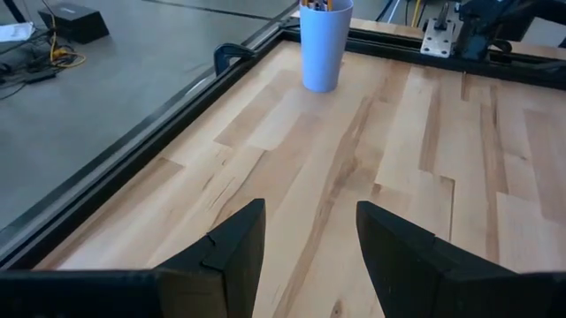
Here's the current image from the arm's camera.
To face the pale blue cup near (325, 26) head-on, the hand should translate 1.7 inches to the right and 3.8 inches up.
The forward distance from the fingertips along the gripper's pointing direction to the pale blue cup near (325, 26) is 13.2 inches.
